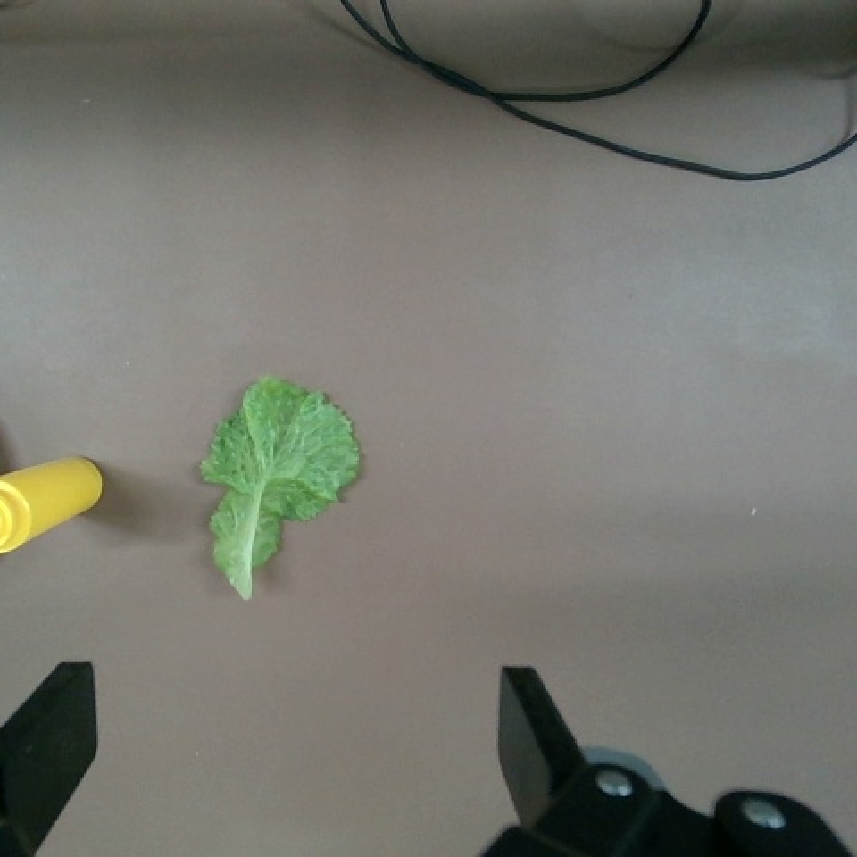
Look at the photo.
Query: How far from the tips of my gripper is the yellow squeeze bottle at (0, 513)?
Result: 32.9 centimetres.
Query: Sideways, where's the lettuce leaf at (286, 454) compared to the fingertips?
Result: 3.5 centimetres to the left.
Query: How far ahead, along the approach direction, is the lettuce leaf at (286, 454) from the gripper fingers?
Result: 39.3 centimetres.
